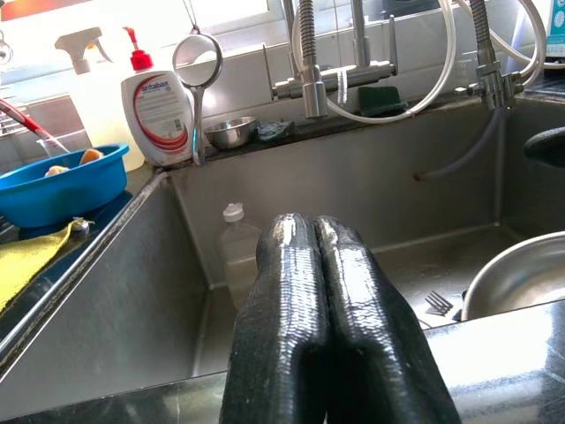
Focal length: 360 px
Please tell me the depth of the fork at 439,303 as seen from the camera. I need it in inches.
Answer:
I'd say 19.2 in.
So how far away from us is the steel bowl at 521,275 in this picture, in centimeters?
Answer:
The camera is 31.3 cm from the steel bowl at 521,275.
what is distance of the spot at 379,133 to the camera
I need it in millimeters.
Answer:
I'd estimate 542 mm.
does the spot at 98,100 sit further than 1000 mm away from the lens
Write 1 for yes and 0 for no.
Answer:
0
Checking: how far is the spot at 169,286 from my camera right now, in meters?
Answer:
Roughly 0.443 m.
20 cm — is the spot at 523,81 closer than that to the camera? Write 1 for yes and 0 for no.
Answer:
0
